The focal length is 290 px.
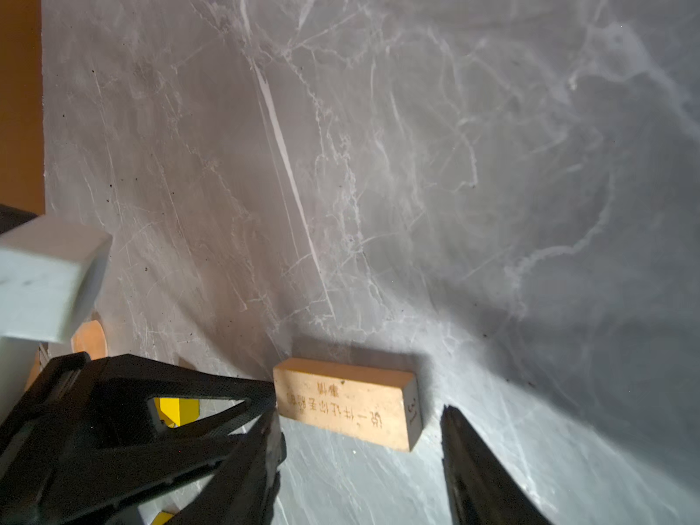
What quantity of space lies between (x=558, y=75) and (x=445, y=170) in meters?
0.042

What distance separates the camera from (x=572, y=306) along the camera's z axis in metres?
0.091

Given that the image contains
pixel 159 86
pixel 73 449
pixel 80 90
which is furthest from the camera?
pixel 80 90

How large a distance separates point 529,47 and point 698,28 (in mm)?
38

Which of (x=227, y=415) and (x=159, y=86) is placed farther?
(x=159, y=86)

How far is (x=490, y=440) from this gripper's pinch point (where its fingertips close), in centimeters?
5.5

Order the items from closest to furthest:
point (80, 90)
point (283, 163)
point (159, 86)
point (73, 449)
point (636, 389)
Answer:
1. point (636, 389)
2. point (73, 449)
3. point (283, 163)
4. point (159, 86)
5. point (80, 90)

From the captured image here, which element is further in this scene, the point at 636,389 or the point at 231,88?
the point at 231,88

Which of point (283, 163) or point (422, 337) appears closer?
point (422, 337)

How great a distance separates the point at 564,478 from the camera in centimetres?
9.8

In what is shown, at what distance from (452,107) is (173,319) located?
24.7 cm

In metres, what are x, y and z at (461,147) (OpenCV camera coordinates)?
(0.041, -0.040, 0.105)

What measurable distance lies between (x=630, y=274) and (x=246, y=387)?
16.9cm

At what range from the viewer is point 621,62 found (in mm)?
78

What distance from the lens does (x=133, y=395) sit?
0.477ft

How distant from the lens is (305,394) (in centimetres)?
14.6

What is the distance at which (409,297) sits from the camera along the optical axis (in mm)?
123

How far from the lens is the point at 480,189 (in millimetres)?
103

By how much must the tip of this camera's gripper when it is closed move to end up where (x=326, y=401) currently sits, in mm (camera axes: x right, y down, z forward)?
(-13, 12, 42)

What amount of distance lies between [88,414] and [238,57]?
178 mm

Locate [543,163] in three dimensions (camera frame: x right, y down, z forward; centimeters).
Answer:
(6.2, -3.0, 9.1)

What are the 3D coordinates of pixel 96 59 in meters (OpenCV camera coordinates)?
(-0.234, -0.176, 0.277)

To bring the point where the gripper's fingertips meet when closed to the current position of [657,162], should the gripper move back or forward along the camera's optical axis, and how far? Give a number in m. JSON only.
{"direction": "back", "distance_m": 0.019}

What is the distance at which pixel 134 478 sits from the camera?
0.109m

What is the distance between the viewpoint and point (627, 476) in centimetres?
8.8

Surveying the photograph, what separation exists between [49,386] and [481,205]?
0.200 m

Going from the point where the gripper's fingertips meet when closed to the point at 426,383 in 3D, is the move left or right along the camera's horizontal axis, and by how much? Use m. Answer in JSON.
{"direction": "right", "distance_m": 0.029}
